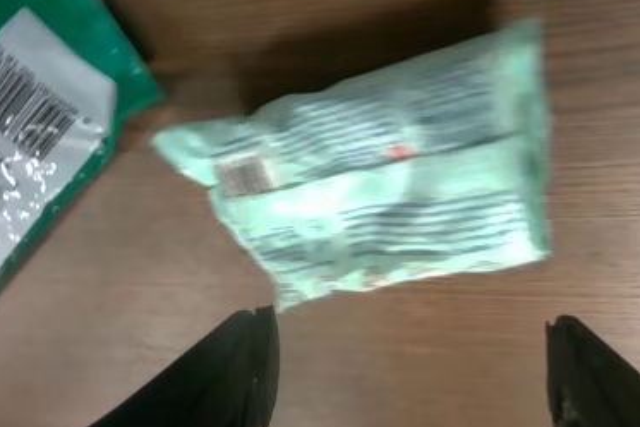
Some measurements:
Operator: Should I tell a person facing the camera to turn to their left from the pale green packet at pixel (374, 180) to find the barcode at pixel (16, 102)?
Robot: No.
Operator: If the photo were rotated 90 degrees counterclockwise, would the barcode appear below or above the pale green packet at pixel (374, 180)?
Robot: Below.
